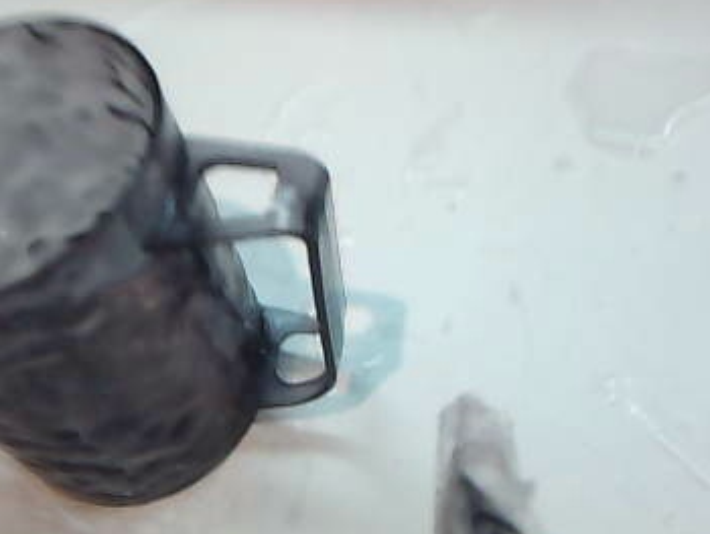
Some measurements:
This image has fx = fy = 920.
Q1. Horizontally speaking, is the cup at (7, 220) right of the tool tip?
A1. no

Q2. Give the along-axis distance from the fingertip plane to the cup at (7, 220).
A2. 11.5 cm or so.

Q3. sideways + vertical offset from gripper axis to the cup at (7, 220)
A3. Shift 4.9 cm to the left and 5.3 cm down.

